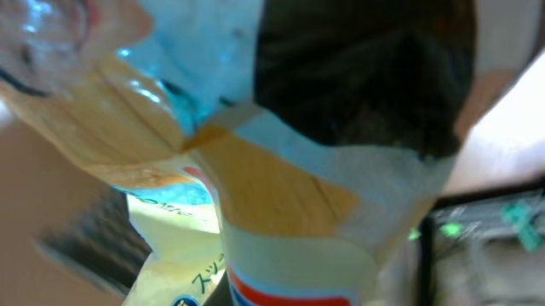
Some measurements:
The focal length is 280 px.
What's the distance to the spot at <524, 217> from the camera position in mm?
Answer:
358
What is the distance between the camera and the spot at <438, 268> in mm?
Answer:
427
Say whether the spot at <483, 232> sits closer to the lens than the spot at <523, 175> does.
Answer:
No.
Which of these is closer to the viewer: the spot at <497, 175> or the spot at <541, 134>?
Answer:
spot at <541, 134>
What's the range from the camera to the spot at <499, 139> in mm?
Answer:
315
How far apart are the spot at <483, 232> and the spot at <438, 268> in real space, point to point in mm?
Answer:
85
